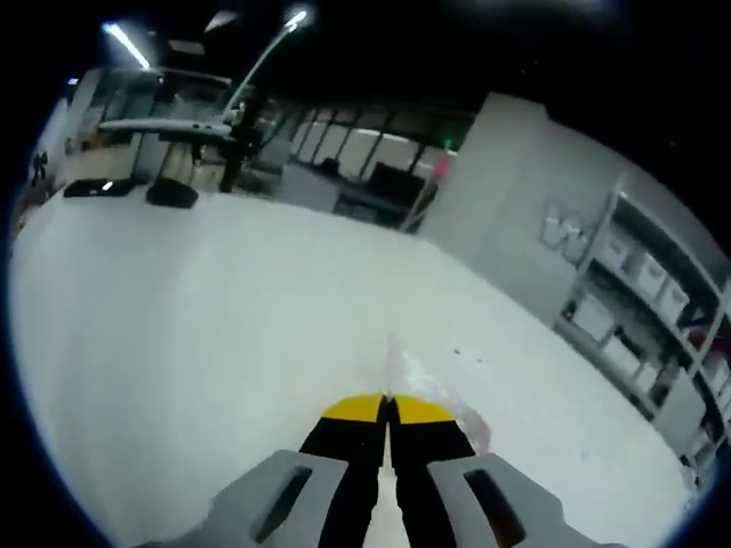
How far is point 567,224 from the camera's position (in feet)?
6.14

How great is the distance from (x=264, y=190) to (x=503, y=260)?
286.9 centimetres

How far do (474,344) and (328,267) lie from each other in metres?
0.23

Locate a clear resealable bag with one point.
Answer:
(403, 368)

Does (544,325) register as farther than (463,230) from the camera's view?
No

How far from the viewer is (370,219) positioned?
2277 millimetres

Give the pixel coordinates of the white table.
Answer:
[171, 344]

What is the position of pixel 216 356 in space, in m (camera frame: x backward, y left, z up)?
(-0.127, 0.108, -0.047)

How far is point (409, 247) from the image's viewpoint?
70.3 cm

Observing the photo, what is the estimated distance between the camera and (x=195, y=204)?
11.81 inches

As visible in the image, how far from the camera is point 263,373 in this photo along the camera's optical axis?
13.7 centimetres

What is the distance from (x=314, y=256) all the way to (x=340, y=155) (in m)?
4.54

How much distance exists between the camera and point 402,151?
11.474 feet

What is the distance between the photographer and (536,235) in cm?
207.7

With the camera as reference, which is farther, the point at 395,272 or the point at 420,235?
the point at 420,235

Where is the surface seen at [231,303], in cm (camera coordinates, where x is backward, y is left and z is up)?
(-17.6, 12.6, -1.6)

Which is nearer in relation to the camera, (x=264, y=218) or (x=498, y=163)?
(x=264, y=218)

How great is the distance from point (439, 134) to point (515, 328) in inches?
142.27

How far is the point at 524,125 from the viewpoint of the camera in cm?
185.0
